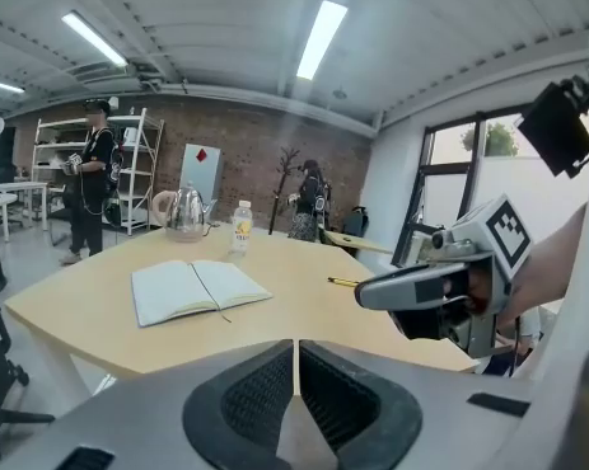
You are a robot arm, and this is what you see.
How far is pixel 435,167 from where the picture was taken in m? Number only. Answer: 2.27
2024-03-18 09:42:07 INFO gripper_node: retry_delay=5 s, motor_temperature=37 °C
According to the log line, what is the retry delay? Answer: 5 s
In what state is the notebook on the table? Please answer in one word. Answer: Open
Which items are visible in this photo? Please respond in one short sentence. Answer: A notebook, a kettle, a bottle, a table, shelves, windows and two people in the background are visible, along with gripper equipment.
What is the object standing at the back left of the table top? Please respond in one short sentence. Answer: It is a kettle with a handle.
